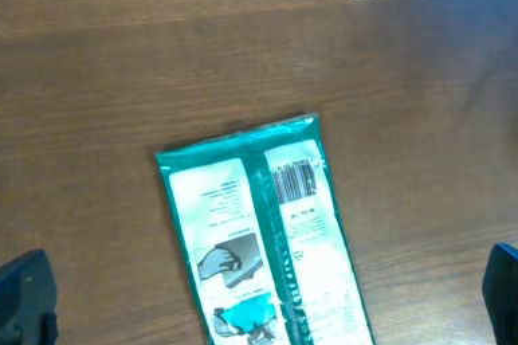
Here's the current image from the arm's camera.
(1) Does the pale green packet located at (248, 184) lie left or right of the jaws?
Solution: Left.
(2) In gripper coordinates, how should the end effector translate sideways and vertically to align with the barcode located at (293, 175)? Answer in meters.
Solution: Right 0.017 meters; down 0.135 meters.
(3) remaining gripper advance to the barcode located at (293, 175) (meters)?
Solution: Roughly 0.241 meters.
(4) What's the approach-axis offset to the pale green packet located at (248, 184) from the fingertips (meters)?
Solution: Roughly 0.229 meters.
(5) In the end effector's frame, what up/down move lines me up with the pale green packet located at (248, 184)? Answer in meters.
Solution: Down 0.136 meters.
